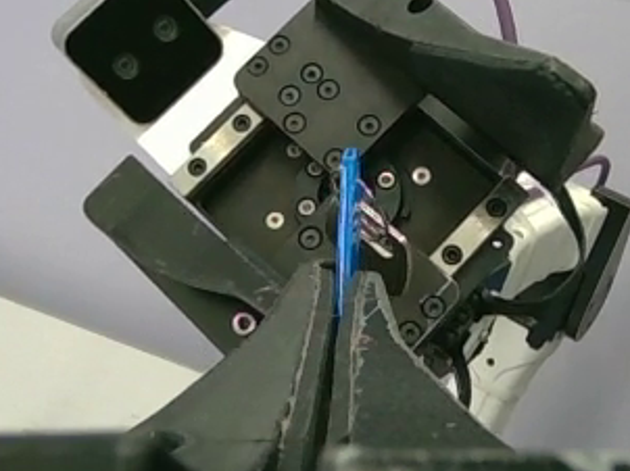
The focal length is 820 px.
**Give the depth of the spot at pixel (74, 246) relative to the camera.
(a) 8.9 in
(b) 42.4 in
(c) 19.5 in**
(b)

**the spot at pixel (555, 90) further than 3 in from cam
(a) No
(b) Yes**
(b)

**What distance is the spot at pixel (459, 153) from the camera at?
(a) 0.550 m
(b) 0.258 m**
(b)

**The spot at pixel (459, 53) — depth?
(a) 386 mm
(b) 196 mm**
(b)

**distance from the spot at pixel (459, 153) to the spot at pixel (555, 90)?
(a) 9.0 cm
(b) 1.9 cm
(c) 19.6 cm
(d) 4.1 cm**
(a)

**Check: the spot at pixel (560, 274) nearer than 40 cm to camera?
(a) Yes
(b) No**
(b)

